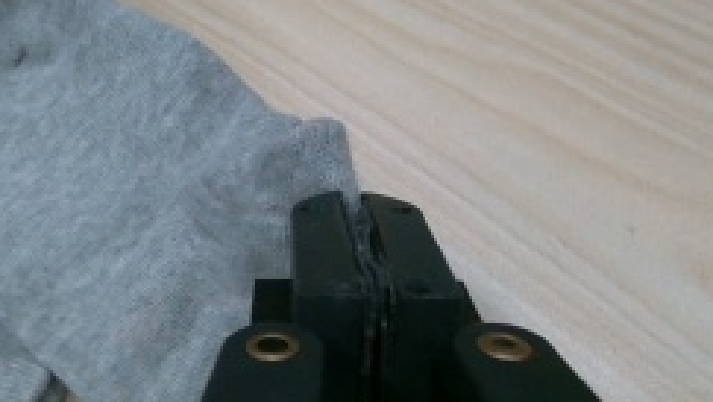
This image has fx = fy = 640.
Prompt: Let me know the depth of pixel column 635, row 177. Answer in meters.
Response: Somewhere near 0.164 m.

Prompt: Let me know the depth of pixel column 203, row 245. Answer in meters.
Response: Somewhere near 0.134 m.

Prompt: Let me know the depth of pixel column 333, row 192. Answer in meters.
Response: Somewhere near 0.106 m.

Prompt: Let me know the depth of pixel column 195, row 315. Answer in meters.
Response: Somewhere near 0.125 m.

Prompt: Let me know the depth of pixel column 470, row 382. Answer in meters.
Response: Somewhere near 0.067 m.

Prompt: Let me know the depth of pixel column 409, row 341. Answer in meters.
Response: Somewhere near 0.076 m.

